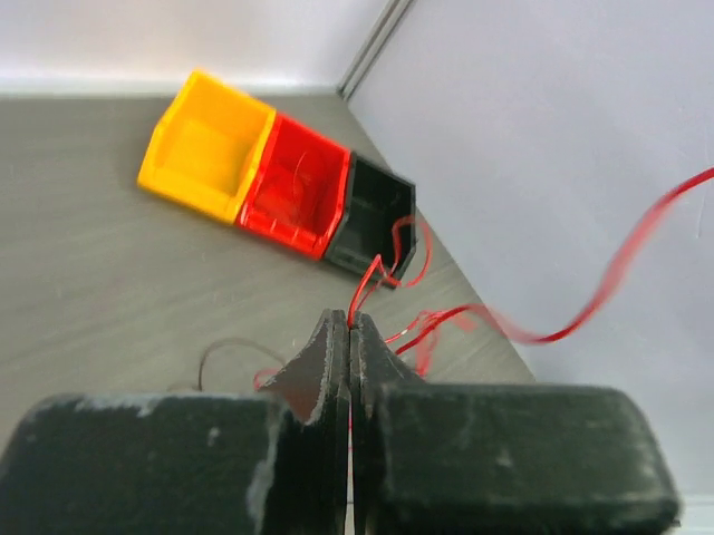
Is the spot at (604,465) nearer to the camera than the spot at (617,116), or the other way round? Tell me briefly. The spot at (604,465), it seems.
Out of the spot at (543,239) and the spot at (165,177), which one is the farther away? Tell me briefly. It's the spot at (543,239).
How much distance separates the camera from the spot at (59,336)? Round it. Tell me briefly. Looks like 41cm.
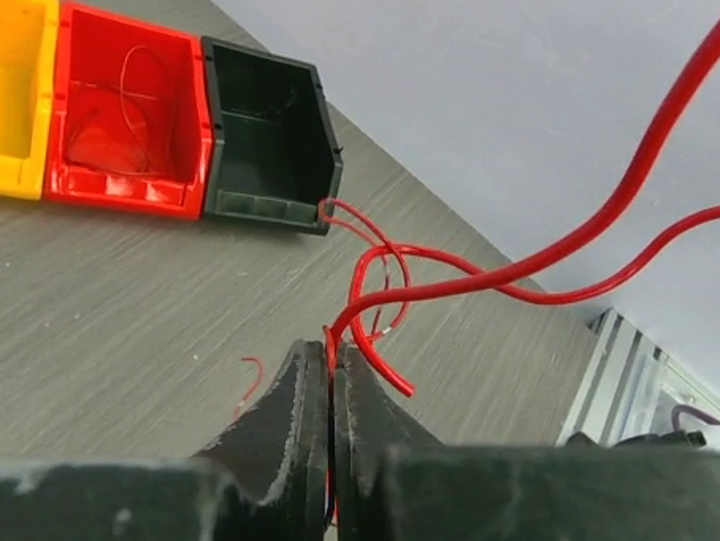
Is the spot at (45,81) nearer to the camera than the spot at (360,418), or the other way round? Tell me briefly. The spot at (360,418), it seems.
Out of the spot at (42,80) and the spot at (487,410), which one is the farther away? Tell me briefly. It's the spot at (487,410).
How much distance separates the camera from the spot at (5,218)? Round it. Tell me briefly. Looks like 47cm.
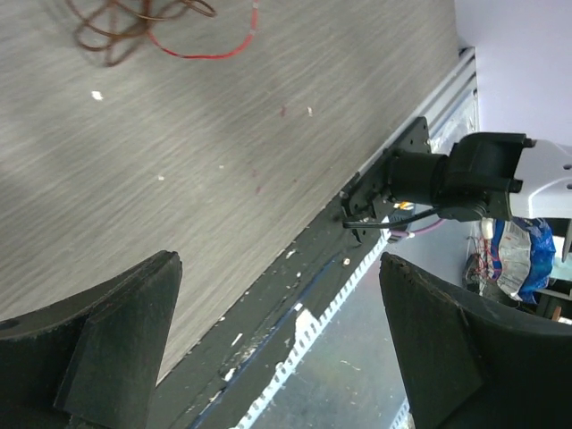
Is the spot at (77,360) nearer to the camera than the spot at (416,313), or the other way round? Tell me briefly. The spot at (77,360), it seems.
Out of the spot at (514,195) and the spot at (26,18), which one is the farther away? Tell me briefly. It's the spot at (514,195).
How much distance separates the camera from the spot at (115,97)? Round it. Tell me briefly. Looks like 21cm.
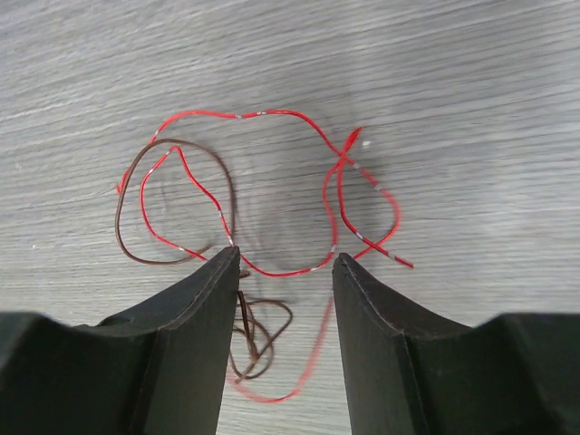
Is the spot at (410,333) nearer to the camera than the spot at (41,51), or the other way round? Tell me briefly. The spot at (410,333), it seems.
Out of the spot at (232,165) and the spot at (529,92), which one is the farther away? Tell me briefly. It's the spot at (232,165).
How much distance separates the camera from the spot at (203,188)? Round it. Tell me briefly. Looks like 18cm.
